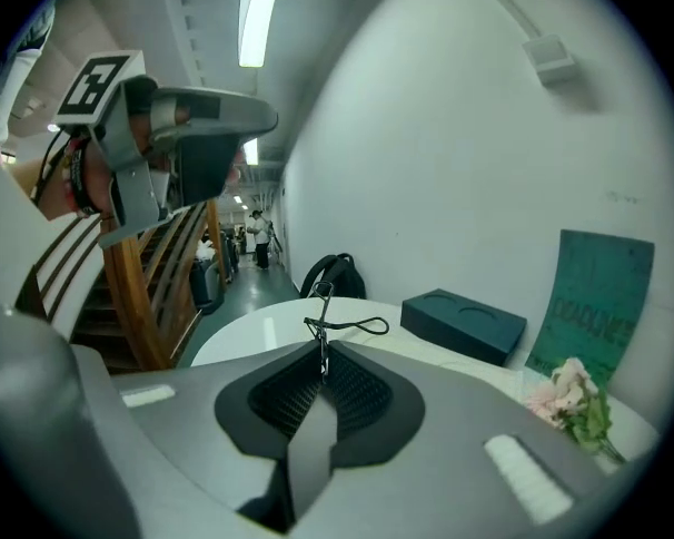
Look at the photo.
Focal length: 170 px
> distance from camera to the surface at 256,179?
Approximately 344.1 centimeters.
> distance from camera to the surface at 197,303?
Approximately 158.5 centimeters.
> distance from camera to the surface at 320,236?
Approximately 129.8 centimeters.
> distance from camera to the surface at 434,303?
Approximately 35.7 centimeters.
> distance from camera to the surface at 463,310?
Approximately 31.2 centimeters.
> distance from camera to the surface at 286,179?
Approximately 257.3 centimeters.
